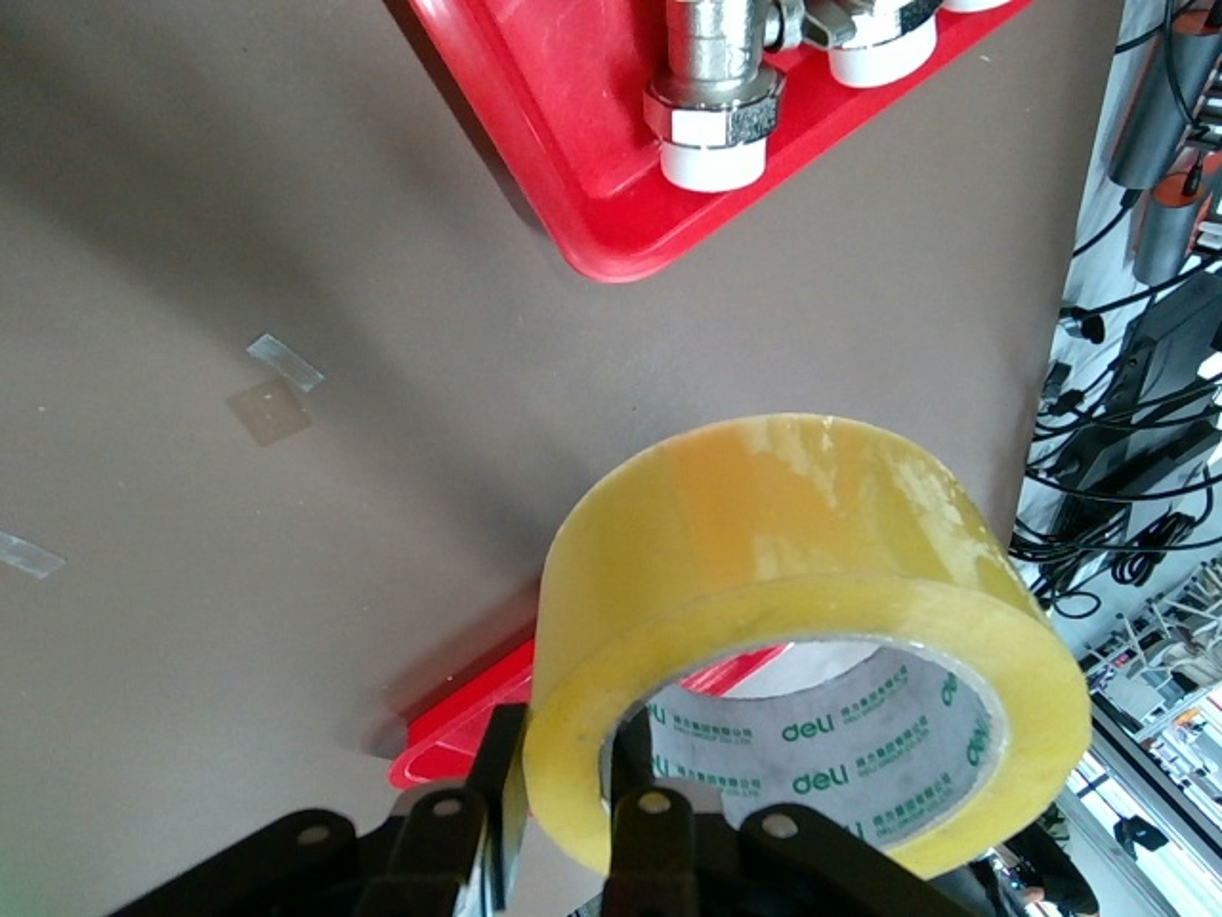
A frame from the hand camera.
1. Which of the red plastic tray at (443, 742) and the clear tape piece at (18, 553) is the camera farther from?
The red plastic tray
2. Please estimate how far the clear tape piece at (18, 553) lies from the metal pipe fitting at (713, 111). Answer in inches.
About 12.5 inches
